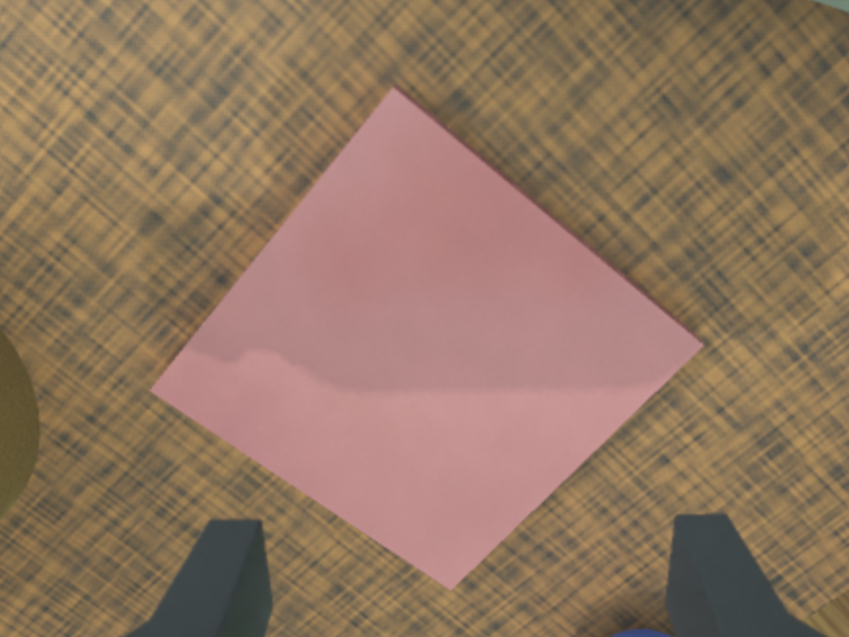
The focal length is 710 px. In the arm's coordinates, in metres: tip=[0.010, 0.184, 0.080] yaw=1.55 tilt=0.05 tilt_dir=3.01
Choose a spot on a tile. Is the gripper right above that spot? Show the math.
Tile: at (425, 347)
Going straight down, the gripper lands at: (465, 374)
Offset right in the picture ≈ -0.009 m
Offset up in the picture ≈ 0.008 m
Picture right, in the arm's axes = (cos(yaw), sin(yaw)) = (cos(1.55), sin(1.55)) = (0.021, 1.000)
Picture up, in the arm's axes = (-sin(yaw), cos(yaw)) = (-1.000, 0.021)
Move = offset right × picture right + offset up × picture up = -0.009 × (0.021, 1.000) + 0.008 × (-1.000, 0.021) = (-0.008, -0.009) m
Target = tip + move = (0.010, 0.184) + (-0.008, -0.009) = (0.002, 0.175) m
Distance to move = √((-0.008)² + (-0.009)²) = 0.012 m
Lined up (within 0.02 m)? 0.012 < 0.02, so yes
